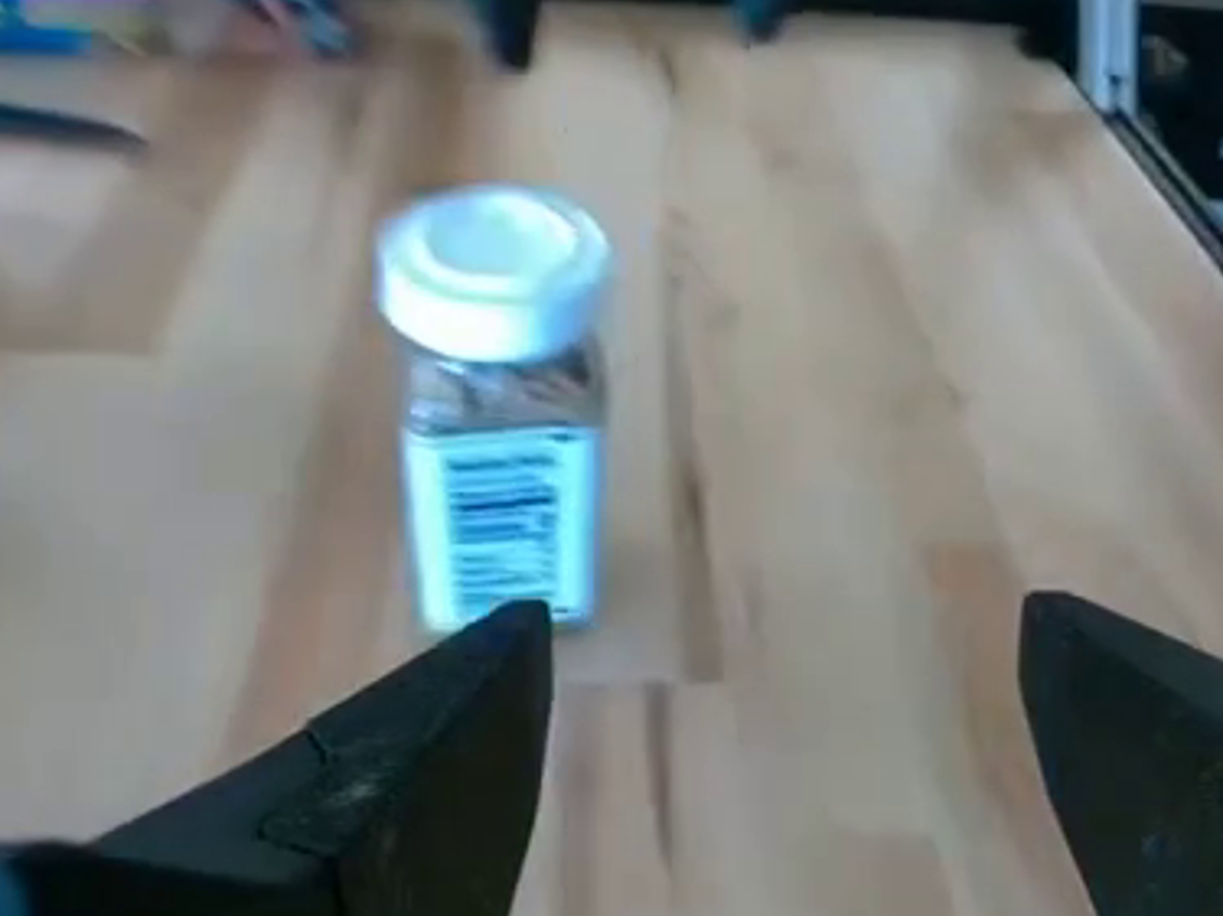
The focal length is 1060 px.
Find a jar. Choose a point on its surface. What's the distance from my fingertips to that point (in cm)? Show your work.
Where the fingertips would meet: at (776, 647), depth: about 11.0 cm
Jar: at (494, 255), depth: about 20.3 cm
Ahead = object depth - fingertip depth = 20.3 - 11.0 = 9.3 cm
Right of the fingertips: about -4.5 cm
Down from the fingertips: about -5.9 cm
Distance = sqrt(ahead^2 + right^2 + down^2) = sqrt(9.3^2 + (-4.5)^2 + (-5.9)^2) = 11.9 cm
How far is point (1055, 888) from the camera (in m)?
0.235
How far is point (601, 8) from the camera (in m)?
0.582
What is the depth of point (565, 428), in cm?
21.3
